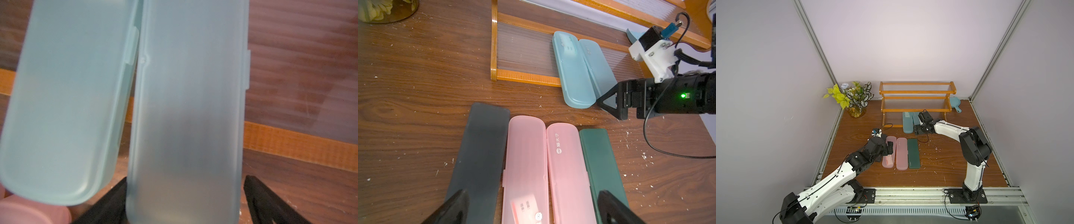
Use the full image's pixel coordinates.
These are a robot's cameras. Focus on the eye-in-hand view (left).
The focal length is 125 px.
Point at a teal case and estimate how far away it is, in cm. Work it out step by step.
Position in the image: (185, 116)
Edge pixels: (134, 107), (244, 116)
Apparent size = √((244 − 134)² + (116 − 107)²) = 110 px
Real size ≈ 7.6 cm
Distance = focal length × real size / apparent size = 125 × 7.6 / 110 = 8.6 cm
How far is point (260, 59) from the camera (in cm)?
11.8
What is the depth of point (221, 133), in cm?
8.3
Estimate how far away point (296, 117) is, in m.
0.114
